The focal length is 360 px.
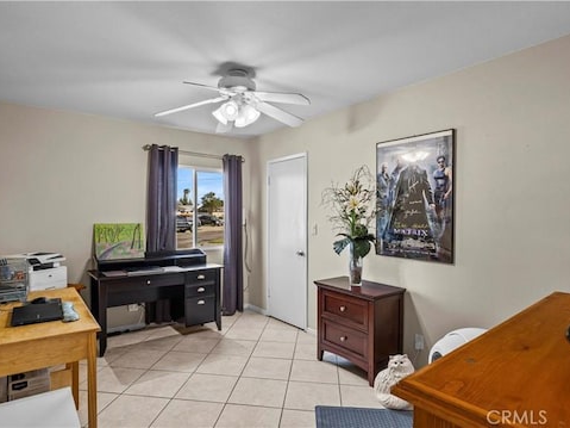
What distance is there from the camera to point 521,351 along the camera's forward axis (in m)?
1.06

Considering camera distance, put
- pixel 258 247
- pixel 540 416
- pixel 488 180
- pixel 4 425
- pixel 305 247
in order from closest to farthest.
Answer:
pixel 540 416 < pixel 4 425 < pixel 488 180 < pixel 305 247 < pixel 258 247

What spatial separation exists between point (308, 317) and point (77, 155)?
3.05 meters

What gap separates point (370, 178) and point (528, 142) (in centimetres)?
126

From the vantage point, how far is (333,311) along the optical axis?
10.4 ft

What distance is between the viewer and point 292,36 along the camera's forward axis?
2122 millimetres

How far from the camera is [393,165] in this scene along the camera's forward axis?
3.12 m

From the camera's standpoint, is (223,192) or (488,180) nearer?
(488,180)

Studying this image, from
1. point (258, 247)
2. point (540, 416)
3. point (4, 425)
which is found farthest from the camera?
point (258, 247)

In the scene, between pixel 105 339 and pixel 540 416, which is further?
pixel 105 339

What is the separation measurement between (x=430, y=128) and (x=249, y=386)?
248cm

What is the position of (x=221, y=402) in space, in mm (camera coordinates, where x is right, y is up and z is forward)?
(-455, -1347, 2561)

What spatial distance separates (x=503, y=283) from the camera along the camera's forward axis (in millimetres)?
2473

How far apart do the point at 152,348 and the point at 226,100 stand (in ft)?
8.14

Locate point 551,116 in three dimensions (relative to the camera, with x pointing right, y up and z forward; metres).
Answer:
(1.64, 0.60, 2.27)

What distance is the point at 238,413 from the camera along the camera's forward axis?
243cm

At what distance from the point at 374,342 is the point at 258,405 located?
1001mm

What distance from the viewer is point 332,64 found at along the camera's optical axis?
8.37 ft

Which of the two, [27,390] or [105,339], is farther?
[105,339]

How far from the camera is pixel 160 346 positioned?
3.59 metres

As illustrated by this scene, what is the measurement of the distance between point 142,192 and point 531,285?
12.3ft

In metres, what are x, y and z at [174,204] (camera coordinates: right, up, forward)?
(-1.33, 0.11, 4.26)

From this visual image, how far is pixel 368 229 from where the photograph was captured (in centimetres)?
334
